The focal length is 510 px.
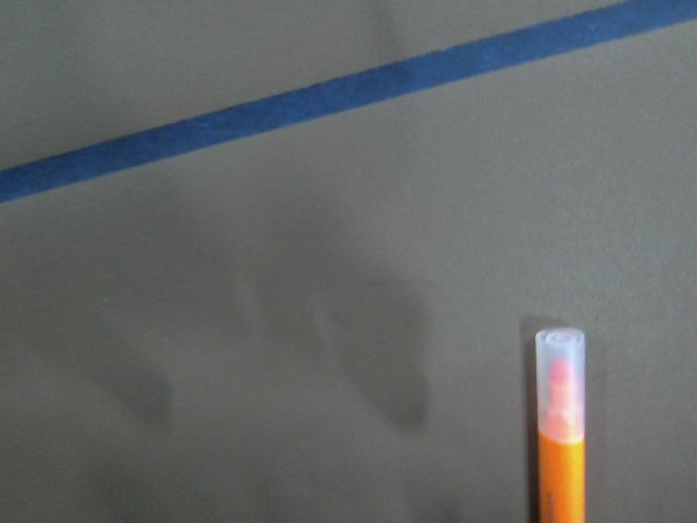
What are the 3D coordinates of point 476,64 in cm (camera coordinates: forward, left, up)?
(15.8, -4.0, 6.2)

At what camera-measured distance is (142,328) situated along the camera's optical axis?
0.596ft

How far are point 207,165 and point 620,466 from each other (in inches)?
7.36

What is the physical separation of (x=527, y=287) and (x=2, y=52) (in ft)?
0.616

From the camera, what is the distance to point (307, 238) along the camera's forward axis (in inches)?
6.79

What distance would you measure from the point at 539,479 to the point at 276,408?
0.102 meters

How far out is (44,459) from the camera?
19.6 centimetres

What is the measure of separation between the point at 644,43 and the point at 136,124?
6.38 inches

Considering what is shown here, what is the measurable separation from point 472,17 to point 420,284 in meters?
0.086

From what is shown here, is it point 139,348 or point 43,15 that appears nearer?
point 43,15

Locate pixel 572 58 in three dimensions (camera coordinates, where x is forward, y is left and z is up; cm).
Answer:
(15.7, -6.9, 6.4)

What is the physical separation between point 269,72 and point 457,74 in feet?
0.194

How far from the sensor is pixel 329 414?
18.8cm

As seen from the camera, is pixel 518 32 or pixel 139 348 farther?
pixel 139 348

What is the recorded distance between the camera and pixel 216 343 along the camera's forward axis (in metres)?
0.183

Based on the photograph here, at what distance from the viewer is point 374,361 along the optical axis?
0.600 ft

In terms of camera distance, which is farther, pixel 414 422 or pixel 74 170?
pixel 414 422

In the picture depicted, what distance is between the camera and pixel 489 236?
0.562ft

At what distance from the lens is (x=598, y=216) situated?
0.169 metres

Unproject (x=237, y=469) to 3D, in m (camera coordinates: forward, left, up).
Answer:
(0.195, 0.043, -0.079)

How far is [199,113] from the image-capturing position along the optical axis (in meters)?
0.163
